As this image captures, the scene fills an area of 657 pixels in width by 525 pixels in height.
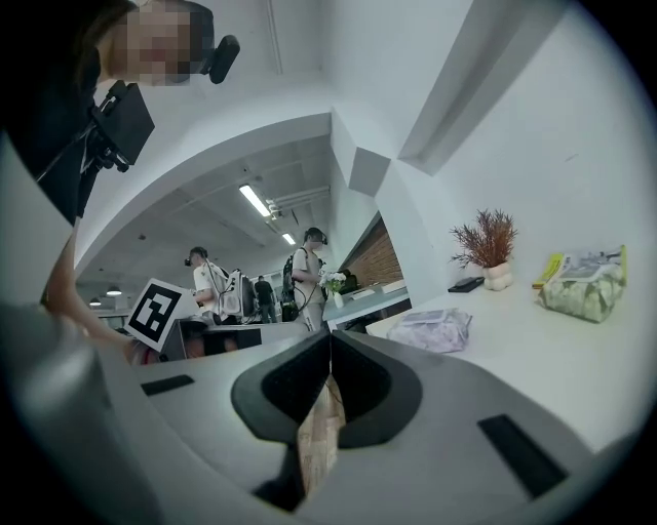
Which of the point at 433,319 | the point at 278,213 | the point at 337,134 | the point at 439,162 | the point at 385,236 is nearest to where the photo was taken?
the point at 433,319

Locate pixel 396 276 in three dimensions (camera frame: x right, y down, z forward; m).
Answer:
(0.663, 0.174, 1.526)

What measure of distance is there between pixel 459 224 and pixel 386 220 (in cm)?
47.7

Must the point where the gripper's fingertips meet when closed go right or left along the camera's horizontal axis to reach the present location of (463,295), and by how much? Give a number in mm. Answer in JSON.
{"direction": "right", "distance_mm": 492}

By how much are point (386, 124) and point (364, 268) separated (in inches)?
83.73

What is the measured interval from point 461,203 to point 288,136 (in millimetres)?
1253

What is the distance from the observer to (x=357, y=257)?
110.46 inches

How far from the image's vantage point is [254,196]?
2.525 metres

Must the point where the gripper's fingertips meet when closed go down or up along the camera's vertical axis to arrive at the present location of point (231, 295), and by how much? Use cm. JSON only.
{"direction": "down", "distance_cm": 21.8}

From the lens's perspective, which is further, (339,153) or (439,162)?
(339,153)

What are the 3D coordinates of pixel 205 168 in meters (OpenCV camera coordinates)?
(-1.061, -0.765, 0.989)

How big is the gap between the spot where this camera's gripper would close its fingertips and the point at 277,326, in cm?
7.1

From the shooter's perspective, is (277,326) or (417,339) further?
(417,339)

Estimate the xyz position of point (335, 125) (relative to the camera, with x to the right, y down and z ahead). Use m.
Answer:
(0.022, -0.960, 0.915)

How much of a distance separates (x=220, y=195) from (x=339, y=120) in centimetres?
285.1

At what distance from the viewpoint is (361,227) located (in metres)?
1.771

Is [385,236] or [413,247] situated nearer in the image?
[413,247]

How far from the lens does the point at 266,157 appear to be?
212.2 cm

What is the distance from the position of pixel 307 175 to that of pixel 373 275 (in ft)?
7.154

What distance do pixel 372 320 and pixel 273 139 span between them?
261.9cm

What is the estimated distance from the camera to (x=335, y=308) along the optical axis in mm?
1229

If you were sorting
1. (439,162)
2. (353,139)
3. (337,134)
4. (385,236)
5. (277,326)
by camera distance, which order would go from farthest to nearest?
(385,236)
(337,134)
(353,139)
(439,162)
(277,326)

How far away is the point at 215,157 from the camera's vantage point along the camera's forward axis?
93.4cm

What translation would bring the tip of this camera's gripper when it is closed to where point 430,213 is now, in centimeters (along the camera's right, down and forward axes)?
(47.4, -27.0, 54.7)

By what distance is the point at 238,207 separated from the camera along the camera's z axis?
3.096 m

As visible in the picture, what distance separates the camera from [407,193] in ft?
2.270

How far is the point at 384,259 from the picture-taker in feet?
5.600
